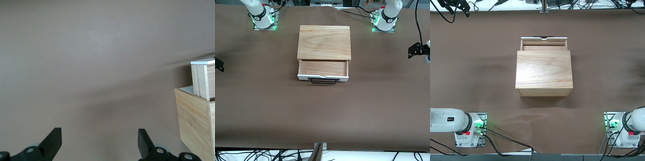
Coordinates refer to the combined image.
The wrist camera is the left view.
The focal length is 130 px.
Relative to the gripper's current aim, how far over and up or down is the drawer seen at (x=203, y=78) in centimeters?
30.5 cm to the right and 5.2 cm up, then it's aligned.
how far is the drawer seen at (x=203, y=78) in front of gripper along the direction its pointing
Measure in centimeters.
Approx. 24.2 cm.
